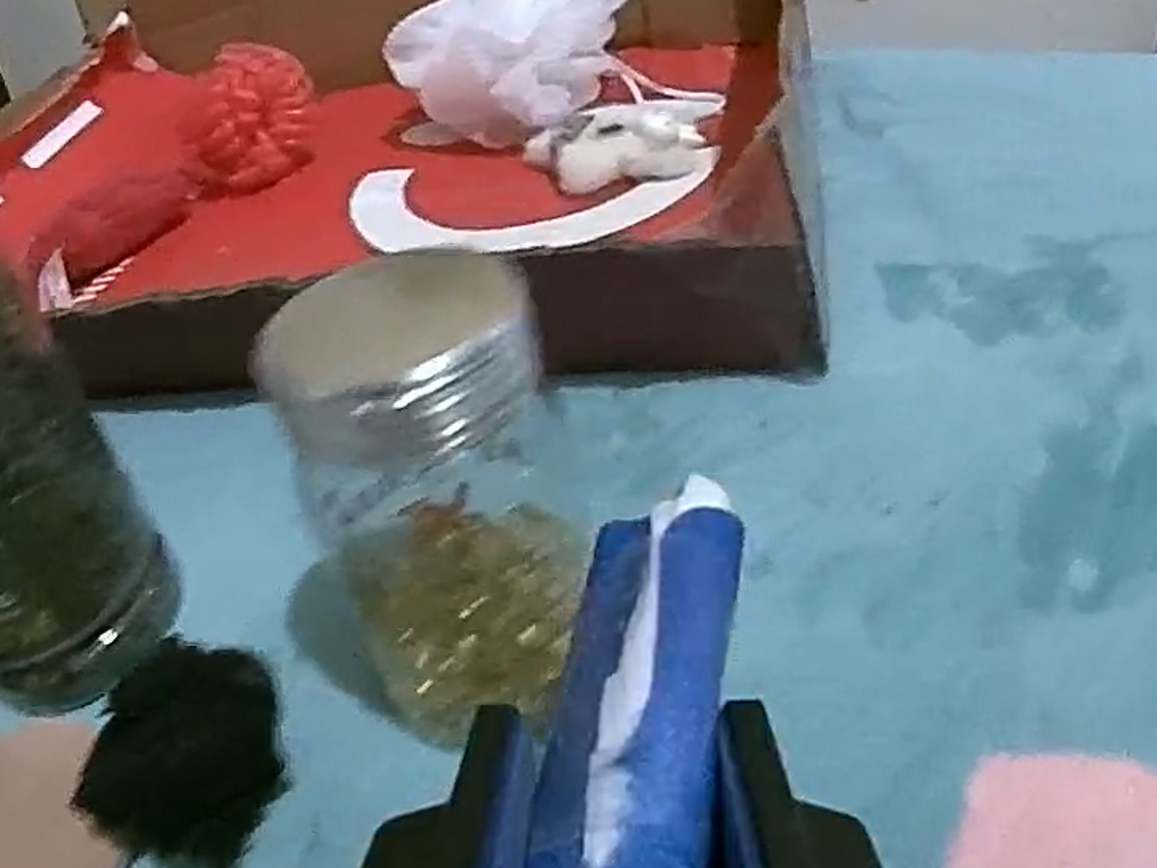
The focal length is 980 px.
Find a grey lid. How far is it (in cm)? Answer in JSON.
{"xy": [413, 352], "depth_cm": 12.6}
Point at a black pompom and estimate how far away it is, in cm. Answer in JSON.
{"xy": [181, 777], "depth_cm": 14.5}
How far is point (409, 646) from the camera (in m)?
0.16
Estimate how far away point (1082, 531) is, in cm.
18.2
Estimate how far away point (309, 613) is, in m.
0.20
